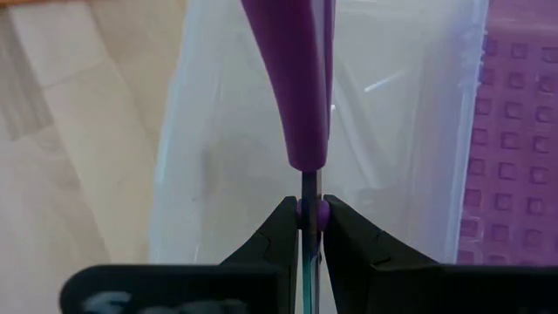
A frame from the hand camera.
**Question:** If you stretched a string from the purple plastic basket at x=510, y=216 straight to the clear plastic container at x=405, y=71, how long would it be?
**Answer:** 10 centimetres

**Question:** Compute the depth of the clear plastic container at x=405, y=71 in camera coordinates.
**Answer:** 16 centimetres

